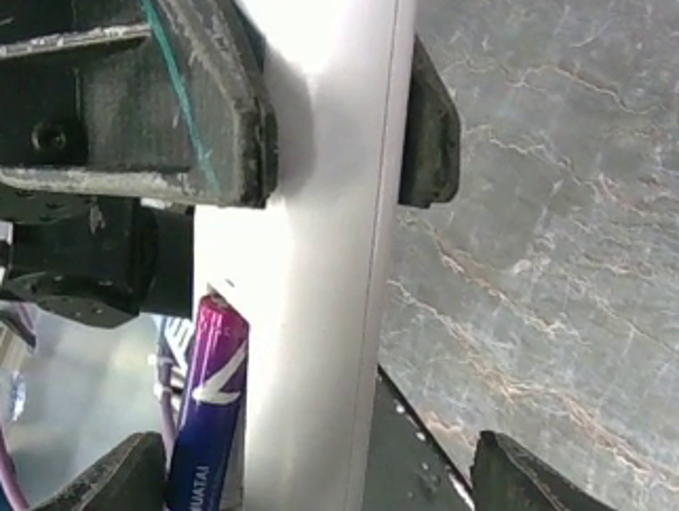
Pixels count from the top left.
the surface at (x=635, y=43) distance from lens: 326 millimeters
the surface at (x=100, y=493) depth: 107 millimeters
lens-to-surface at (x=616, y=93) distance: 328 millimeters
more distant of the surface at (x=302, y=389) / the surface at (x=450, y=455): the surface at (x=450, y=455)
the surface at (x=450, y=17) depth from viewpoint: 410 millimeters
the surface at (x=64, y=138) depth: 156 millimeters
